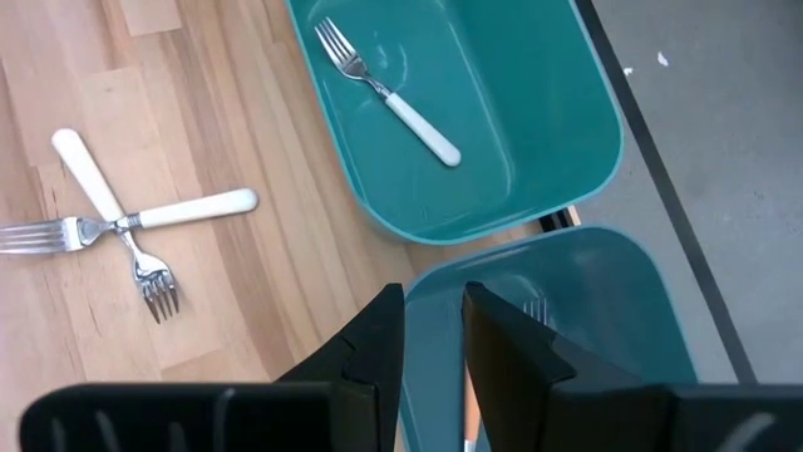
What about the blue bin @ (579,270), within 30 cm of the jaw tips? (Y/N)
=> Y.
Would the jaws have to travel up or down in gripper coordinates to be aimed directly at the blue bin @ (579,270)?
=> Down.
